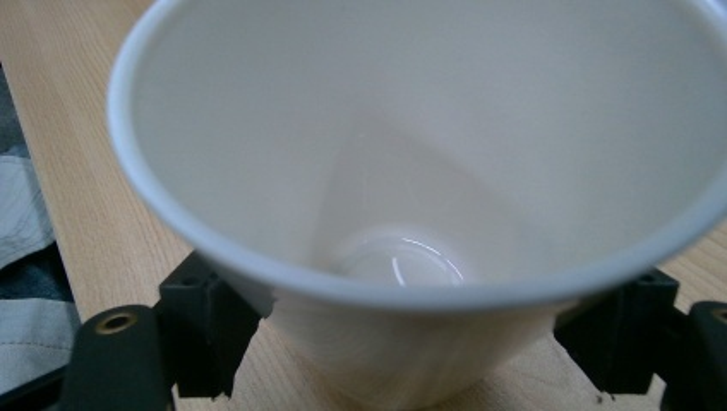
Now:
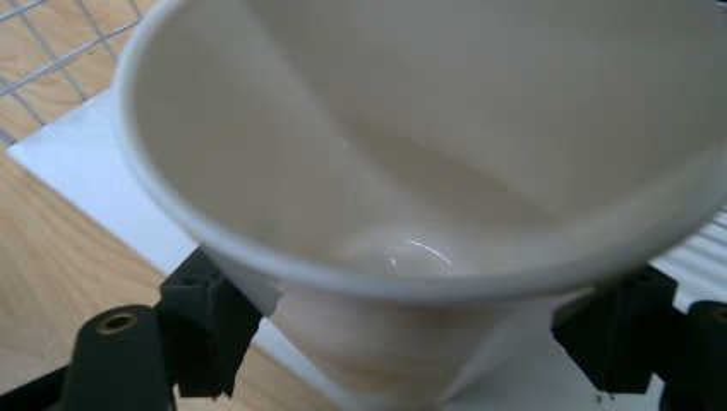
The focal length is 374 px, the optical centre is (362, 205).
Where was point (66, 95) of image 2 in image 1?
out of view
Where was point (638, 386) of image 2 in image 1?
on the gripper
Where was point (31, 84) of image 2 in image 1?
out of view
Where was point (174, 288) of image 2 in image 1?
on the gripper
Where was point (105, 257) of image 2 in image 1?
out of view
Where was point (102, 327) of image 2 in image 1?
on the gripper
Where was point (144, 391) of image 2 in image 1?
on the gripper
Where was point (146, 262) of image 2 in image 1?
out of view
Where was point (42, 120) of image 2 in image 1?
out of view
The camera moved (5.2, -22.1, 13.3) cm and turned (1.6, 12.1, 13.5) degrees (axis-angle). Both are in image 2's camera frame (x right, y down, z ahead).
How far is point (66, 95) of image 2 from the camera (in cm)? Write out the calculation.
Match in image 1: out of view, so can't triangulate
Depth: about 22.6 cm
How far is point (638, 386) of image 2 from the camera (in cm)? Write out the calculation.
Match in image 1: it moves with the camera, so can't triangulate
Depth: about 7.2 cm
